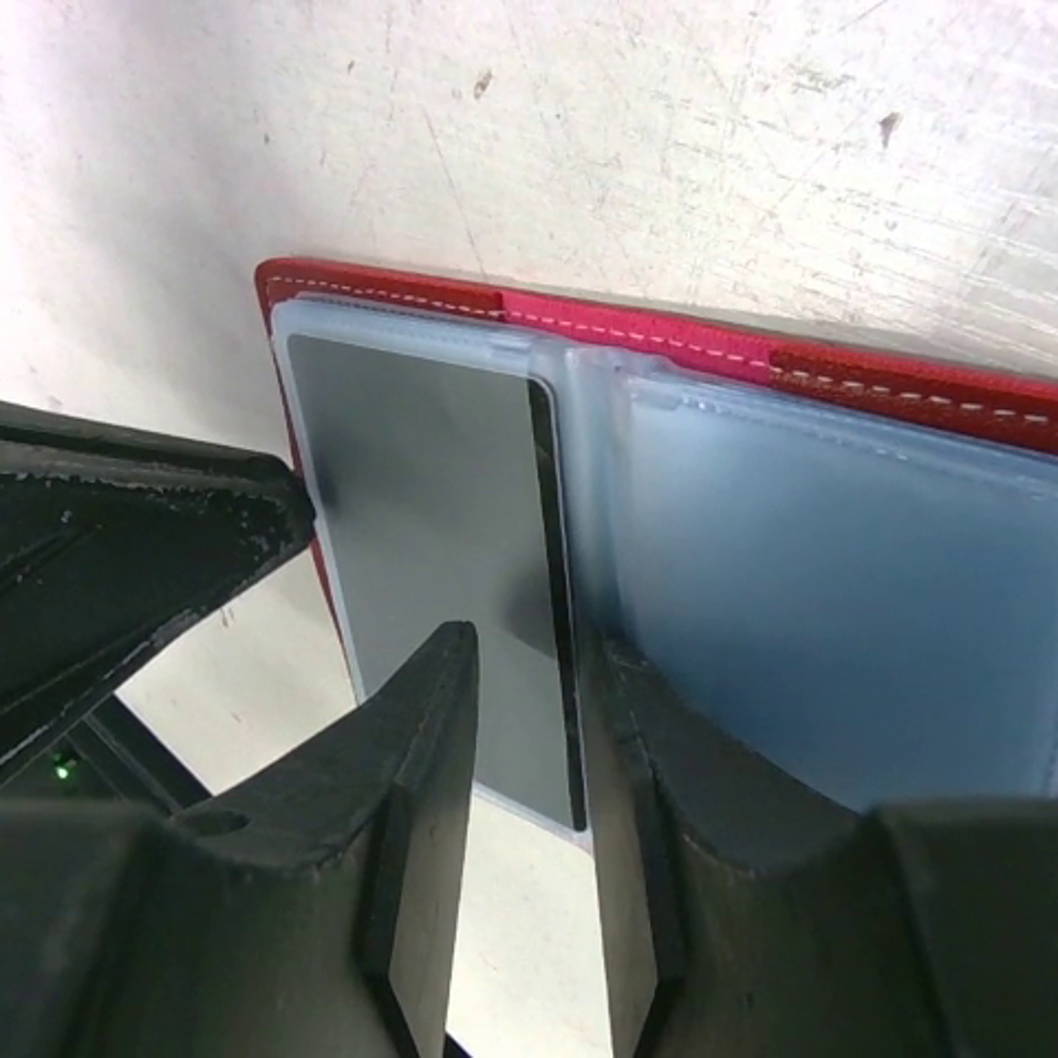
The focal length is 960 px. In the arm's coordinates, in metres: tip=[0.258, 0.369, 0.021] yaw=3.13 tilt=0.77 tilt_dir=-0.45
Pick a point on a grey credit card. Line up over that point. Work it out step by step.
Grey credit card: pixel (428, 435)
Where the gripper would land: (536, 639)
Offset right in the image ≈ -0.021 m
Offset up in the image ≈ 0.029 m
Image right, in the arm's axes = (cos(yaw), sin(yaw)) = (cos(3.13), sin(3.13)) = (-1.000, 0.012)
Image up, in the arm's axes = (-sin(yaw), cos(yaw)) = (-0.012, -1.000)
Move = offset right × image right + offset up × image up = -0.021 × (-1.000, 0.012) + 0.029 × (-0.012, -1.000) = (0.021, -0.029) m
Target = tip + move = (0.258, 0.369) + (0.021, -0.029) = (0.279, 0.340) m
Length of the move = √(0.021² + (-0.029)²) = 0.036 m
Already lined up (within 0.02 m)? 0.036 ≥ 0.02, so no
